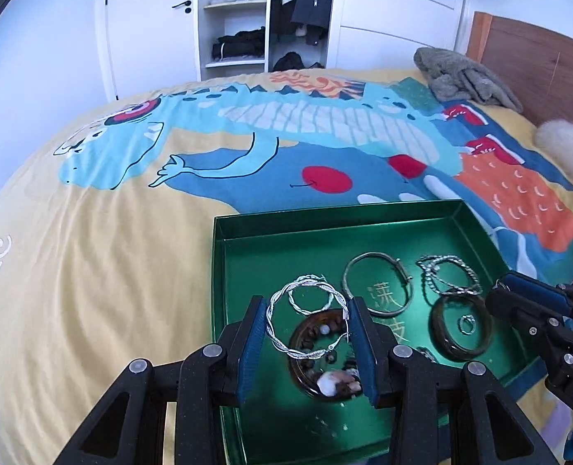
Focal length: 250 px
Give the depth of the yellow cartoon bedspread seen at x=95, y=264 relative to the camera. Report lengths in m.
0.233 m.
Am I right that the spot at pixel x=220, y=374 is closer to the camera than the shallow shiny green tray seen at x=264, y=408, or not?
Yes.
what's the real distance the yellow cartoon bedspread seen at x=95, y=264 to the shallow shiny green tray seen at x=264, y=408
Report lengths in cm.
23.7 cm.
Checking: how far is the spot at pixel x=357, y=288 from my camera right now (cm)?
22.5 cm.
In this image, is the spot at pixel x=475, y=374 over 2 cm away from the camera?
Yes.
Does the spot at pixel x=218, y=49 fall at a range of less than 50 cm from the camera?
No.
